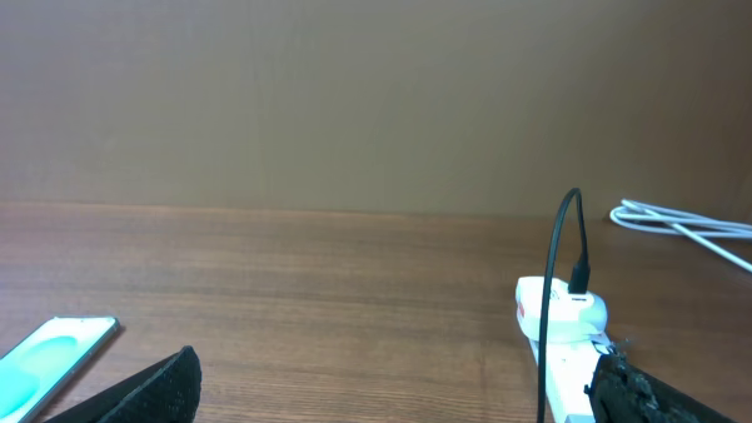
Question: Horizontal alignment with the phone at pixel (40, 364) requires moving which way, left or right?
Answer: left

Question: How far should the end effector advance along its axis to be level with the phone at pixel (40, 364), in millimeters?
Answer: 179 millimeters

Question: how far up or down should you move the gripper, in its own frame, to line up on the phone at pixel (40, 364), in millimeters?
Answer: down by 171 millimeters

